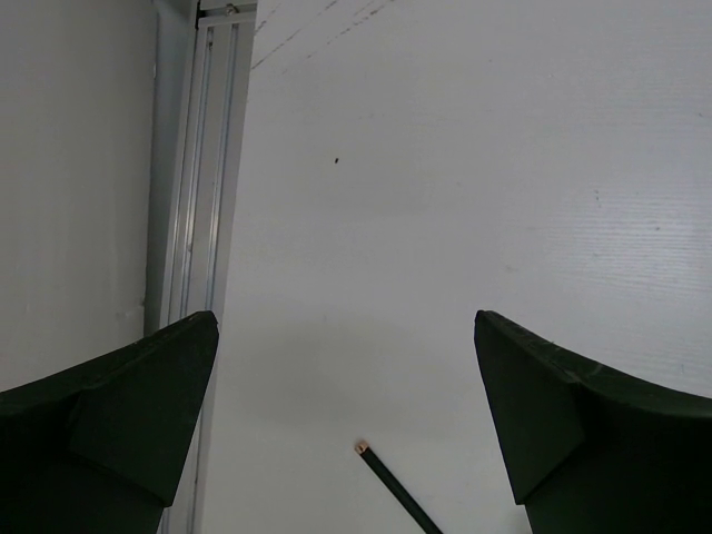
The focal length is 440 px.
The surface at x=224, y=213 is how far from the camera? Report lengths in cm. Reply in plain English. The distance from the camera to the surface at x=224, y=213 is 42.1 cm.
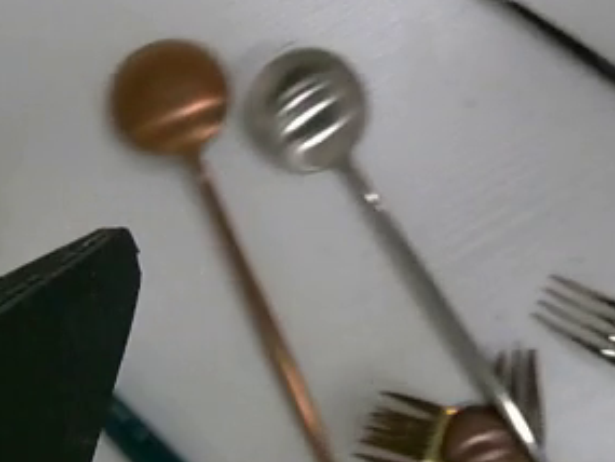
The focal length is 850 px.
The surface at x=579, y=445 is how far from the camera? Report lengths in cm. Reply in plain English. The distance from the camera to the surface at x=579, y=445 is 36.6 cm.
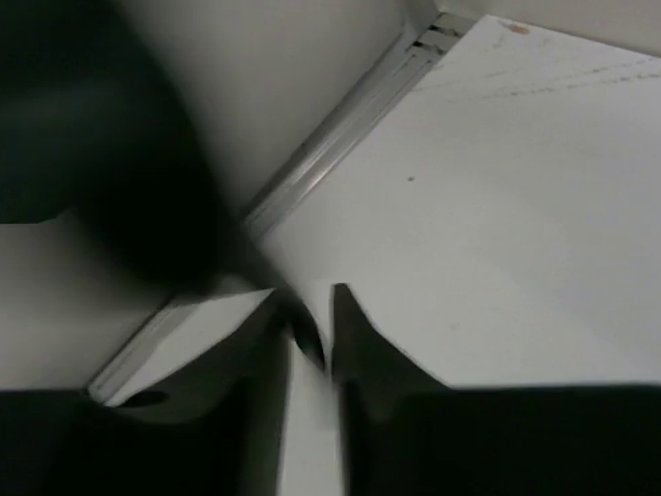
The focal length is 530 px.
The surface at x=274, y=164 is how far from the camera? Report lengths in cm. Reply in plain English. The distance from the camera to the surface at x=274, y=164 is 71.9 cm.
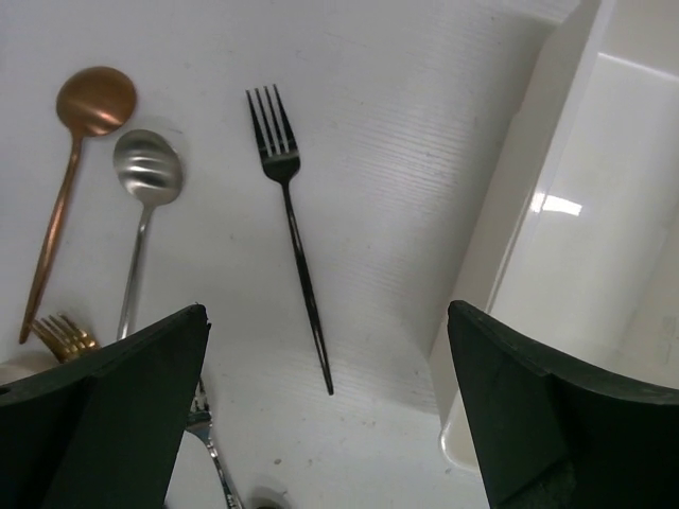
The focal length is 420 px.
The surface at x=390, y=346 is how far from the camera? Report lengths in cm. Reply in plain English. The distance from the camera to the surface at x=390, y=346 is 30.2 cm.
